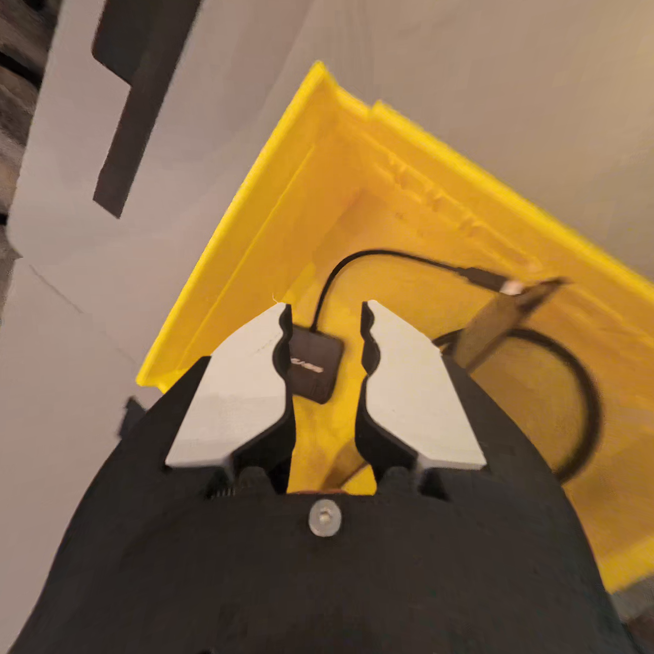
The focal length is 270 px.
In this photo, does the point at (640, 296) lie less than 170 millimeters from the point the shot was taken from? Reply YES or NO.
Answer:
YES
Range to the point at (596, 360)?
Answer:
Close to 177 millimeters.
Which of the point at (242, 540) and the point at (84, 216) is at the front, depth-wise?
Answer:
The point at (242, 540) is the nearer one.
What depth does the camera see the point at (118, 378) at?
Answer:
Close to 360 millimeters.
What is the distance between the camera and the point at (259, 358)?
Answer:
Roughly 91 millimeters.
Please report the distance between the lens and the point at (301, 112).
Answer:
The depth is 131 millimeters.
